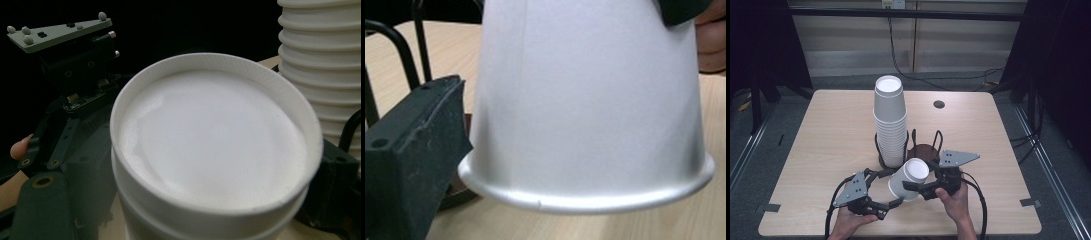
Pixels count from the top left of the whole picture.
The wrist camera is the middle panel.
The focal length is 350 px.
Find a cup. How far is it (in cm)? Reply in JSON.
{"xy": [584, 64], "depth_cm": 9.4}
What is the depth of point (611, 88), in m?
0.095
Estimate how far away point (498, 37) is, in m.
0.104
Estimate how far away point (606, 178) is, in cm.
9.5
